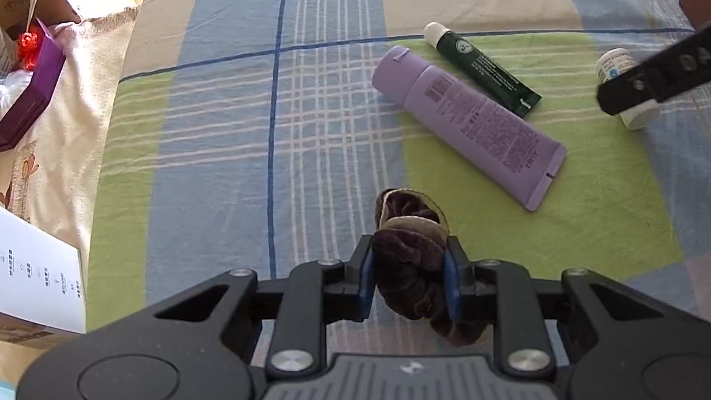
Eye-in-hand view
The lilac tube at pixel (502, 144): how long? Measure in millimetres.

roughly 112 mm

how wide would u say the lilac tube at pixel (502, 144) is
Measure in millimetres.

roughly 33 mm

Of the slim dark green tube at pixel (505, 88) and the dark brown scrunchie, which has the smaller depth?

the dark brown scrunchie

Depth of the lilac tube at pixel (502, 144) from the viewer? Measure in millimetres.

roughly 206 mm

